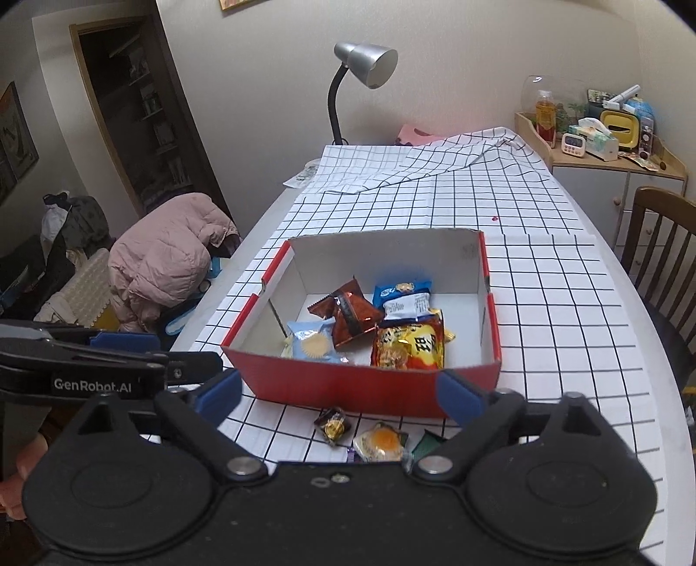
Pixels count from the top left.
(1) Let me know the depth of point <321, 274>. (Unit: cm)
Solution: 49.8
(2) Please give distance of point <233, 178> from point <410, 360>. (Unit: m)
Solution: 1.266
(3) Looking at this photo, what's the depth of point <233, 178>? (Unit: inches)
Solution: 51.3
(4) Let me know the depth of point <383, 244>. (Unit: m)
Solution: 0.439
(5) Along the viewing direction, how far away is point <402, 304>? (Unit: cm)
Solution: 38.5
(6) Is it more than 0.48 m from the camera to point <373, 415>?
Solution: No.
